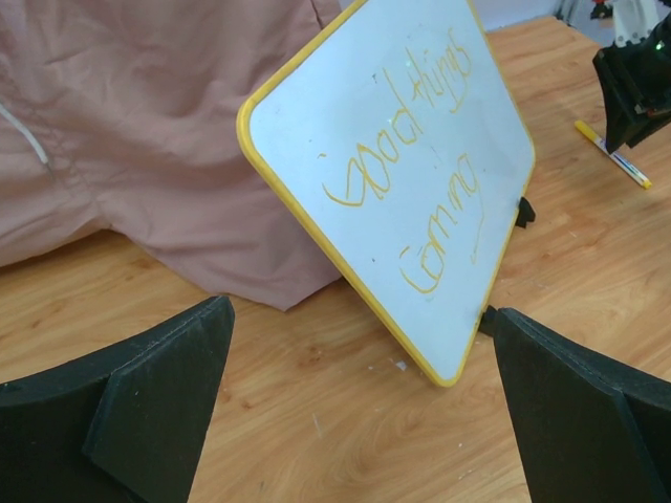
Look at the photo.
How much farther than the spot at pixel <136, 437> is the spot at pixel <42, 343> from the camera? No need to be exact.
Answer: Roughly 37 centimeters.
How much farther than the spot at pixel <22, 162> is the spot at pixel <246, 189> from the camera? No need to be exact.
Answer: Roughly 9 centimeters.
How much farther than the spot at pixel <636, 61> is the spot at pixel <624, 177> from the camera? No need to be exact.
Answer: Roughly 9 centimeters.
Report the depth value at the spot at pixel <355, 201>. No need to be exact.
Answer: Roughly 32 centimeters.
